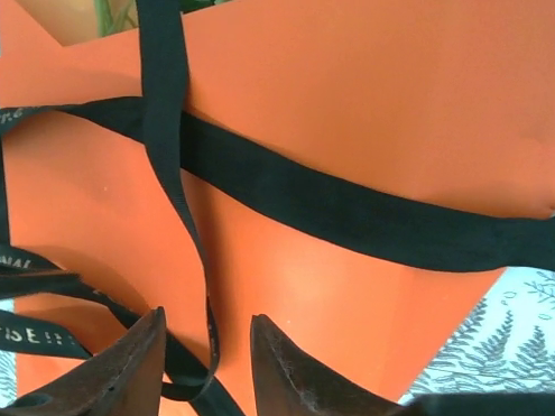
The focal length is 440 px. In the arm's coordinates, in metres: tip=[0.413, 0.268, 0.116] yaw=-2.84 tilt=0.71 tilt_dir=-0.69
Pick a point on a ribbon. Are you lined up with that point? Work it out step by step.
Ribbon: pixel (322, 200)
Where the gripper would land if lowered vertically: (261, 276)
Offset right in the picture: about 0.025 m
Offset up in the picture: about 0.037 m
Picture right, in the arm's axes = (cos(yaw), sin(yaw)) = (cos(-2.84), sin(-2.84)) = (-0.955, -0.297)
Picture up, in the arm's axes = (-sin(yaw), cos(yaw)) = (0.297, -0.955)
Move = offset right * picture right + offset up * picture up = 0.025 * (-0.955, -0.297) + 0.037 * (0.297, -0.955) = (-0.013, -0.043) m
Goal = tip + move = (0.413, 0.268) + (-0.013, -0.043) = (0.400, 0.225) m
Length of the move = sqrt((-0.013)^2 + (-0.043)^2) = 0.045 m
Lined up (within 0.02 m)? 0.045 >= 0.02, so no
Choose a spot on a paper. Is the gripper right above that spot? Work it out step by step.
Paper: pixel (355, 121)
Where the gripper would land if lowered vertically: (261, 276)
Offset right in the picture: about 0.036 m
Offset up in the picture: about 0.065 m
Picture right, in the arm's axes = (cos(yaw), sin(yaw)) = (cos(-2.84), sin(-2.84)) = (-0.955, -0.297)
Picture up, in the arm's axes = (-sin(yaw), cos(yaw)) = (0.297, -0.955)
Move = offset right * picture right + offset up * picture up = 0.036 * (-0.955, -0.297) + 0.065 * (0.297, -0.955) = (-0.015, -0.073) m
Goal = tip + move = (0.413, 0.268) + (-0.015, -0.073) = (0.398, 0.195) m
Length of the move = sqrt((-0.015)^2 + (-0.073)^2) = 0.075 m
Lined up (within 0.02 m)? 0.075 >= 0.02, so no
